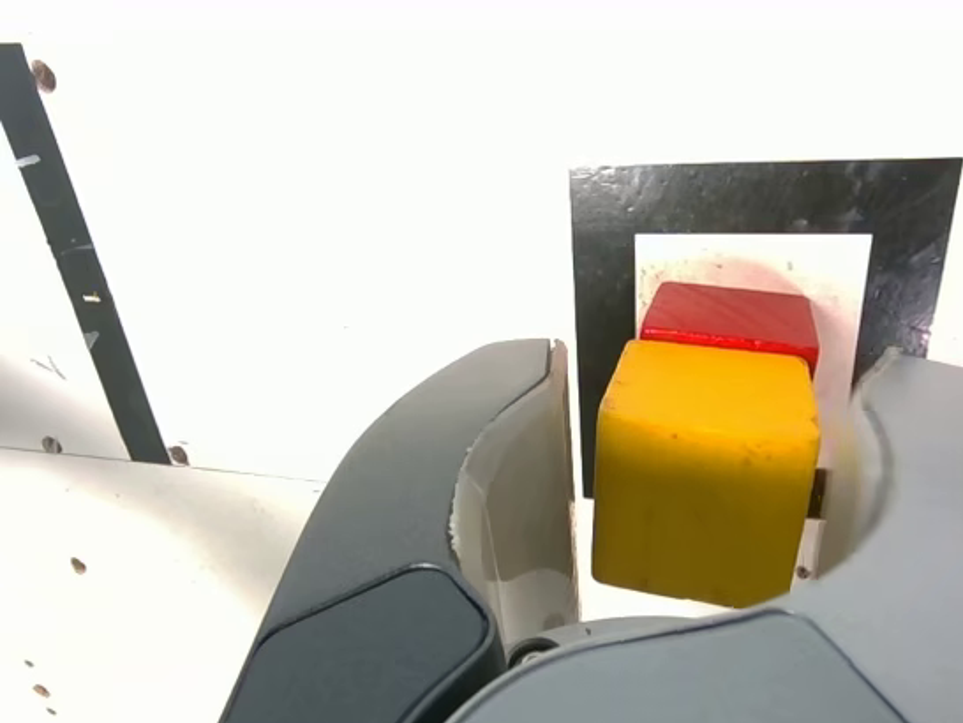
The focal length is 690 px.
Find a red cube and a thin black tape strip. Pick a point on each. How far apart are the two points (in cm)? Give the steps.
Red cube: pixel (732, 318), depth ≈ 16.5 cm
Thin black tape strip: pixel (80, 270), depth ≈ 24.3 cm
Offset across the image ≈ 21.4 cm
Depth offset = 24.3 - 16.5 = 7.8 cm
Total distance = sqrt(offset across the image^2 + depth offset^2) = sqrt(21.4^2 + 7.8^2) = 22.8 cm
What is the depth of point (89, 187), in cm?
22.7
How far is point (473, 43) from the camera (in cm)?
17.9
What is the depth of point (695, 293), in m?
0.182
